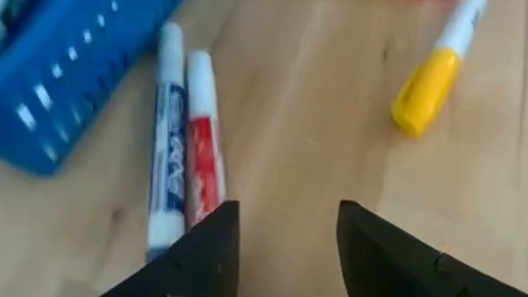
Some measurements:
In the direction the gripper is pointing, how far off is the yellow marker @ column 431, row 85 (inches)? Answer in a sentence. The fingertips would draw even with the yellow marker @ column 431, row 85 after a forward move of 2.0 in.
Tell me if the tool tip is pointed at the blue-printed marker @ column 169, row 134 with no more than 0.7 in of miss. Nope.
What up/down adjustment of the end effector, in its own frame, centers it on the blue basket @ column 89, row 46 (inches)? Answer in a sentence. The up/down move of the end effector in its own frame that lines it up with the blue basket @ column 89, row 46 is 1.7 in up.
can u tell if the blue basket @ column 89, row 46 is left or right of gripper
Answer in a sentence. To center on the blue basket @ column 89, row 46, the arm must translate left.
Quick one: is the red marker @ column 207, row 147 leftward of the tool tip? Yep.
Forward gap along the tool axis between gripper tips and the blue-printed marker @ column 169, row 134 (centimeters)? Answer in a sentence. Moving straight along its axis, the tool tip reaches the level of the blue-printed marker @ column 169, row 134 after 3.4 cm.
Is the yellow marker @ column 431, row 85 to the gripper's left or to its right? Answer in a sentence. Relative to the gripper, the yellow marker @ column 431, row 85 is on the right.
